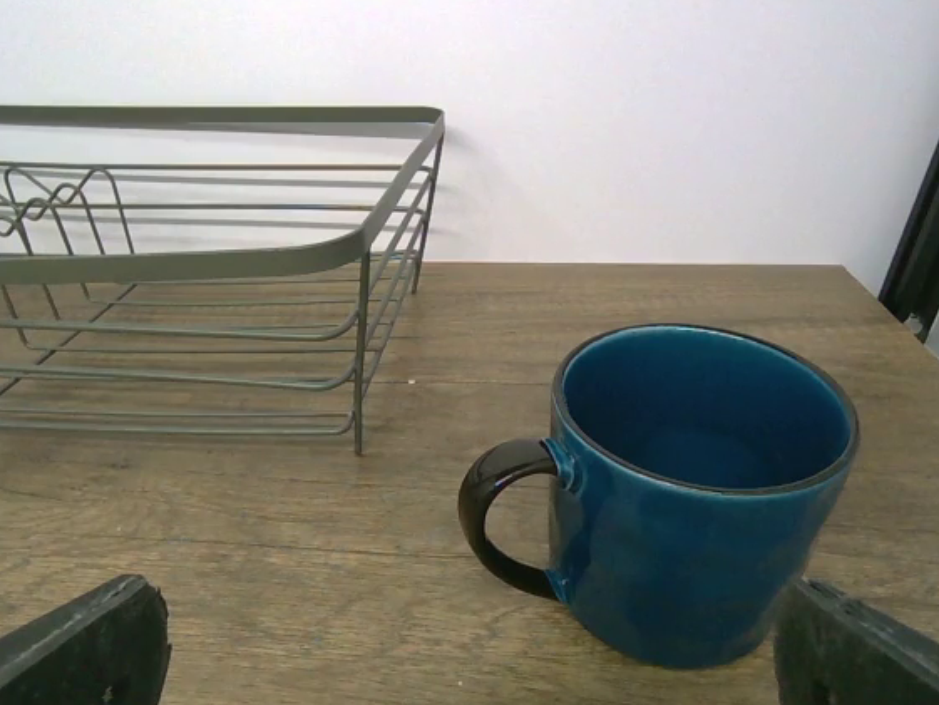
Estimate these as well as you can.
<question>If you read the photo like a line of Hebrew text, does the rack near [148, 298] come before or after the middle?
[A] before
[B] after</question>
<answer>[B] after</answer>
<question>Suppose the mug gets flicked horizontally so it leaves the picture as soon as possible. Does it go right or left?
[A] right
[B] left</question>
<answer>[A] right</answer>
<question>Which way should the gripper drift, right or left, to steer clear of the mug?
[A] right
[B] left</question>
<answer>[B] left</answer>
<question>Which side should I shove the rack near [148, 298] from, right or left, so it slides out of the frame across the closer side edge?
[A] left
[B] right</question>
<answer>[B] right</answer>
